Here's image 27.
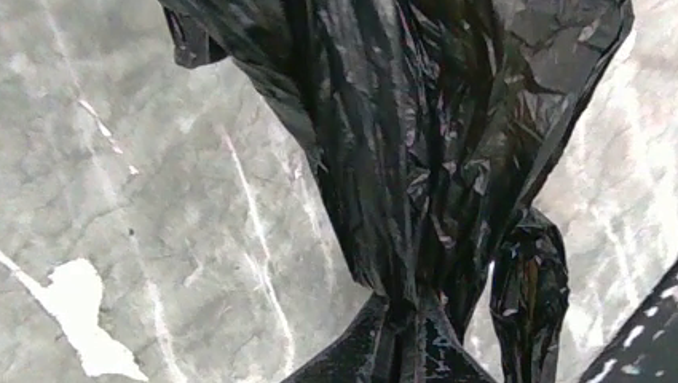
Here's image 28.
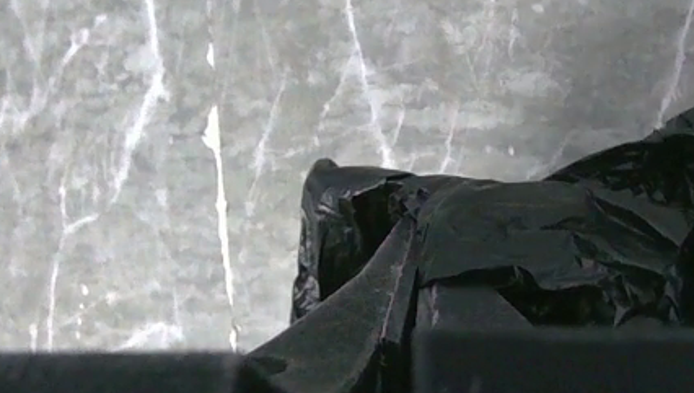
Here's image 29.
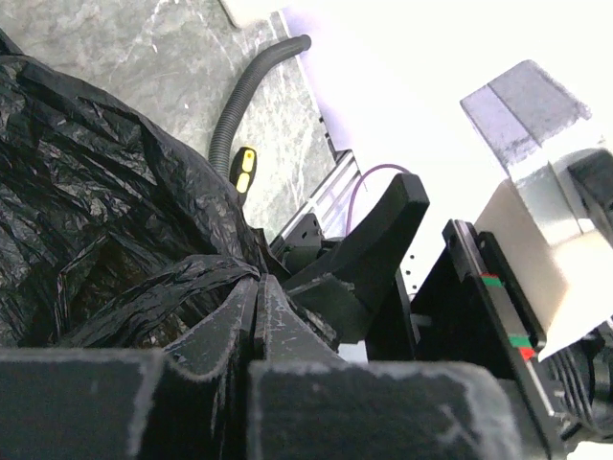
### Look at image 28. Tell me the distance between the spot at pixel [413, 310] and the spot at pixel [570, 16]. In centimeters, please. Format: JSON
{"answer_cm": 19}

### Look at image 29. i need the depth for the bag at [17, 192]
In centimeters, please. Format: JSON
{"answer_cm": 26}

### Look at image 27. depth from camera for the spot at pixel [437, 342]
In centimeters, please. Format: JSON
{"answer_cm": 10}

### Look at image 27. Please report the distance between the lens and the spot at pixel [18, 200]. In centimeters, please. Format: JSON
{"answer_cm": 17}

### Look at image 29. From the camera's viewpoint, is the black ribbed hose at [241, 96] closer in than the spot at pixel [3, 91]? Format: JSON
{"answer": false}

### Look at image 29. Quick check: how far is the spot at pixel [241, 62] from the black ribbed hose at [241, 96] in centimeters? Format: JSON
{"answer_cm": 6}

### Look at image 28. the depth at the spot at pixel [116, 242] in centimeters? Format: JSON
{"answer_cm": 40}

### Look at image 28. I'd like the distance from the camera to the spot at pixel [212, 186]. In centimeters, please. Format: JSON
{"answer_cm": 36}

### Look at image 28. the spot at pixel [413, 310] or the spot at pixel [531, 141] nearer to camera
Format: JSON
{"answer": "spot at pixel [413, 310]"}

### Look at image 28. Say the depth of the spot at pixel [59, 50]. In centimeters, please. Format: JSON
{"answer_cm": 39}

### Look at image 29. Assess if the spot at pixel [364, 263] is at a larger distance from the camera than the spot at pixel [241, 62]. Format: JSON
{"answer": false}

